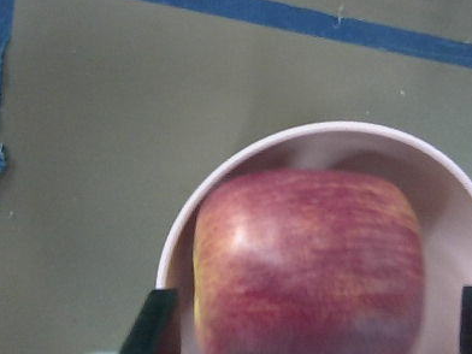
If we only count the gripper's forward direction, how far is the bowl at (449, 230) from the fingertips? about 5.9 cm
I'm trying to aim at the bowl at (449, 230) — tell me the sideways and up/down shift. right: 5.2 cm; up: 0.7 cm
